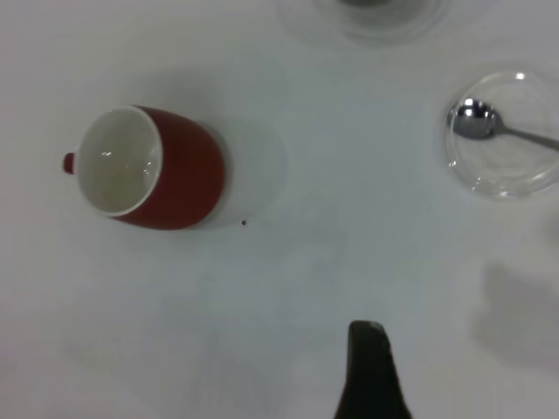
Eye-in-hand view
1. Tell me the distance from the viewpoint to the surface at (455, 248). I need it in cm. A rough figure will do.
37cm.
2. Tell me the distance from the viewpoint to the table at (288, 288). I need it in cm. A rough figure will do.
42cm.
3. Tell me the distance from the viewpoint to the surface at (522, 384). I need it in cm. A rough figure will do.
34cm.
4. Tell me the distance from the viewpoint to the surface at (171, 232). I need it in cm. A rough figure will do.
47cm.
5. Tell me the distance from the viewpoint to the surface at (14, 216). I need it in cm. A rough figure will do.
54cm.
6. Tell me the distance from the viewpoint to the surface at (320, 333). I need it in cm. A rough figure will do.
40cm.
